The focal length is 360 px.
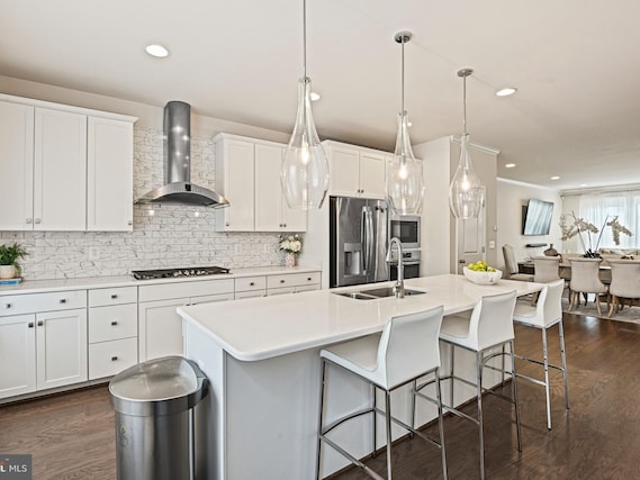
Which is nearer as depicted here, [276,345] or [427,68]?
[276,345]

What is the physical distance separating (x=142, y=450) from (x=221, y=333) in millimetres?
559

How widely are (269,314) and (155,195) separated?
1923mm

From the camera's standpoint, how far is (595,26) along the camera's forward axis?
2.19 metres

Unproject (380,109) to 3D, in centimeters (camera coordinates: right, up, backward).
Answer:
(61, 131, -362)

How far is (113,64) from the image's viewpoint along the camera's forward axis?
2.65 m

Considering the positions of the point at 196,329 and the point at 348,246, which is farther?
the point at 348,246

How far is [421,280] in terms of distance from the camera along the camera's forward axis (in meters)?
3.21

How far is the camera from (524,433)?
7.63ft

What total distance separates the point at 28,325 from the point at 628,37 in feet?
14.8

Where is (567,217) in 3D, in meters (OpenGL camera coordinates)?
(6.91, 0.63, -10.14)

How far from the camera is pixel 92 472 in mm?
1880

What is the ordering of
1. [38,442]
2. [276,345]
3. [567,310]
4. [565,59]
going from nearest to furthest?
[276,345], [38,442], [565,59], [567,310]

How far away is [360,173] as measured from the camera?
4354 mm

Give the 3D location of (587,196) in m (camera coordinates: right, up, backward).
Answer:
(7.23, 1.18, -9.81)

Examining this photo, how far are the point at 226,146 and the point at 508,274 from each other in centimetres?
611

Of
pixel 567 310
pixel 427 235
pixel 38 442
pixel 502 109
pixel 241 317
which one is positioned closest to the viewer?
pixel 241 317

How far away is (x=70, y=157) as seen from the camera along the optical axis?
2928mm

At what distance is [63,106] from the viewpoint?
2.88m

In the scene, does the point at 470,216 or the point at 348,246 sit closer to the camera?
the point at 470,216

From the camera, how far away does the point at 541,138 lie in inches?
186

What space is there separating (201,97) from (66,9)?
133 cm

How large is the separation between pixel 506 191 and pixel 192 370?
8.61 meters
